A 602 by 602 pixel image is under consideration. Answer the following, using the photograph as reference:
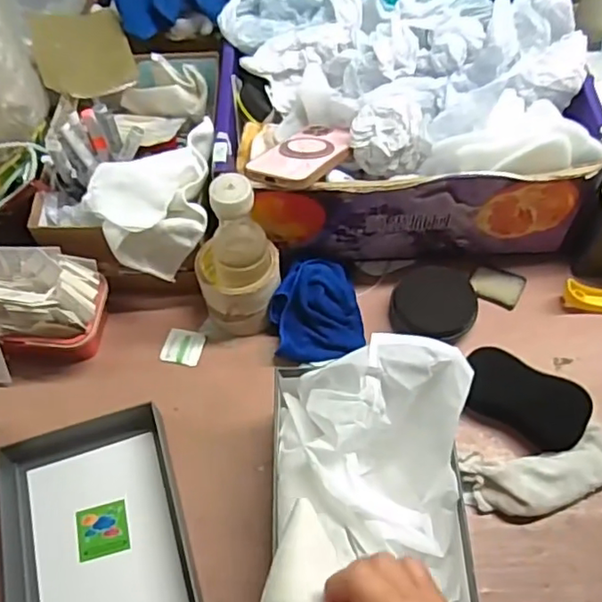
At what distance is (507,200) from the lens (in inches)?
25.06

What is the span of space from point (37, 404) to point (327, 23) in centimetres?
53.6

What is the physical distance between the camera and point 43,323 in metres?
0.61

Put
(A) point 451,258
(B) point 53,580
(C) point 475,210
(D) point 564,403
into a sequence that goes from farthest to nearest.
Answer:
1. (A) point 451,258
2. (C) point 475,210
3. (D) point 564,403
4. (B) point 53,580

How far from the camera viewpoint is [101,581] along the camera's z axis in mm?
529

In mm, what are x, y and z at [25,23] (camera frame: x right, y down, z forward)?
(-358, -357, 800)

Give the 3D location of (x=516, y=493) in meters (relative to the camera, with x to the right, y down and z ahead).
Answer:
(0.199, 0.178, 0.538)

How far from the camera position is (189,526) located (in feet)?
1.80

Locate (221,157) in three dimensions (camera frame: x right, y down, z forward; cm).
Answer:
(-8.3, -14.7, 63.0)

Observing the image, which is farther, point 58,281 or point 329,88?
point 329,88

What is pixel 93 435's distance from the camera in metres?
0.59

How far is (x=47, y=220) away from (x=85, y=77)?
0.21 meters

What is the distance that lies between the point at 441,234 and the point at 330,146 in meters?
0.16

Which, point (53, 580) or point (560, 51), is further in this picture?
point (560, 51)

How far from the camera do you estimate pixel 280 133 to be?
0.70 metres

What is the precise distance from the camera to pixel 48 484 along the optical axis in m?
0.58

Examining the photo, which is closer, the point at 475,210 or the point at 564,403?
the point at 564,403

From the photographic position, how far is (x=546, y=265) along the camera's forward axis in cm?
71.2

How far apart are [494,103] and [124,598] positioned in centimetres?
58.9

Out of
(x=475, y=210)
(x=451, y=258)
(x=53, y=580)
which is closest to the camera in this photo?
(x=53, y=580)

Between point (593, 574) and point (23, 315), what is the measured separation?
603mm

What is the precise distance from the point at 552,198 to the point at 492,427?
0.807 feet

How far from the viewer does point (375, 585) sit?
32.9 cm
